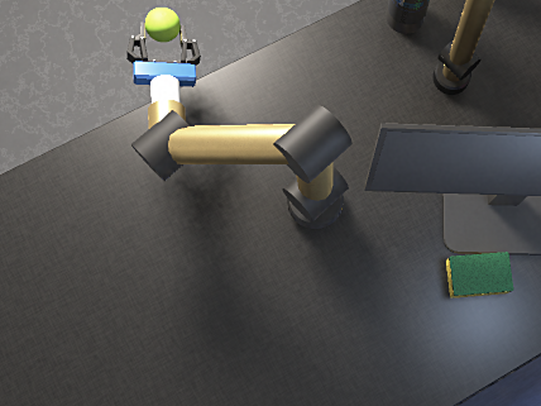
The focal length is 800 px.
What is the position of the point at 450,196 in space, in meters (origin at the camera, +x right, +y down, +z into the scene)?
(0.333, -0.011, 1.456)

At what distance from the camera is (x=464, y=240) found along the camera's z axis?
1.435 m

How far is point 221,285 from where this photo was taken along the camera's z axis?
1448mm

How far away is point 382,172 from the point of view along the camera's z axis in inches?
48.53

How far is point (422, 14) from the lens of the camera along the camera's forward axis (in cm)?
148.6

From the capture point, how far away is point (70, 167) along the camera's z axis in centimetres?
151.3

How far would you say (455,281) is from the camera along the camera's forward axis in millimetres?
1388

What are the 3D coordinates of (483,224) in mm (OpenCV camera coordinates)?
(391, 40, 1440)

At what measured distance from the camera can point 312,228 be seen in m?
1.455

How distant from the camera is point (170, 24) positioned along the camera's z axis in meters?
1.395

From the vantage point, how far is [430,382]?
4.559 feet
